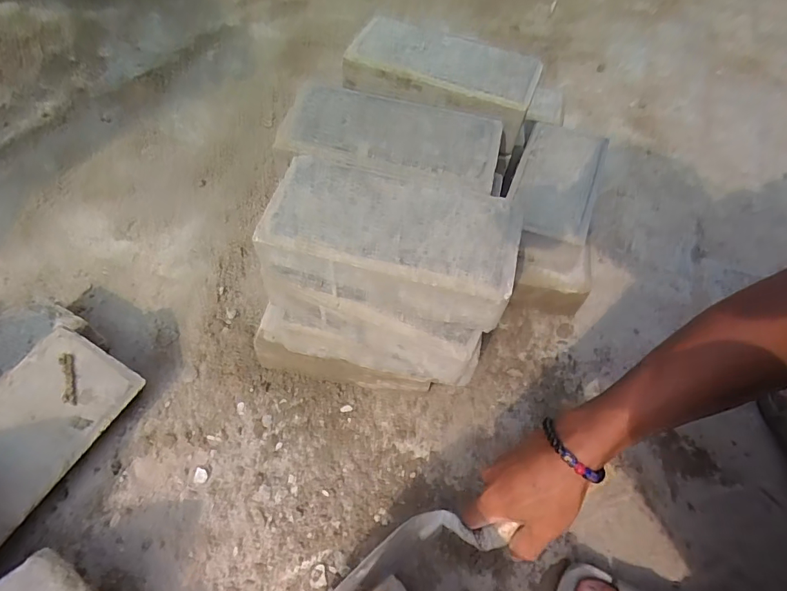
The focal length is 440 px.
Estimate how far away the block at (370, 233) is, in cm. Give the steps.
Opposite edges: (263, 212), (515, 270)
Actual size ≈ 22.3 cm
Size in the image = √((515 − 263)² + (270 − 212)²) = 259 px
Depth = focal length × actual size ÷ size in the image = 440 × 22.3 ÷ 259 = 37.9 cm
